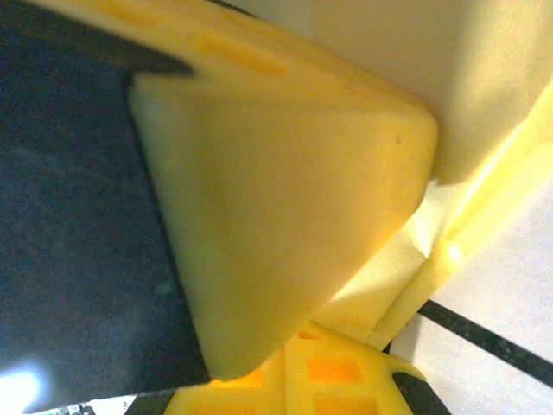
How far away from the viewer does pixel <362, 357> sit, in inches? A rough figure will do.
about 3 in

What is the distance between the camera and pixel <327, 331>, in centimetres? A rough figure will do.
about 8 cm

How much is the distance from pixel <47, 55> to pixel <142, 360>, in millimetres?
about 30 mm

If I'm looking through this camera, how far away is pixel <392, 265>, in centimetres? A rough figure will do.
about 6 cm

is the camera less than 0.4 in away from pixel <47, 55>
nope

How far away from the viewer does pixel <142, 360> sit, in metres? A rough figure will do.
about 0.04 m

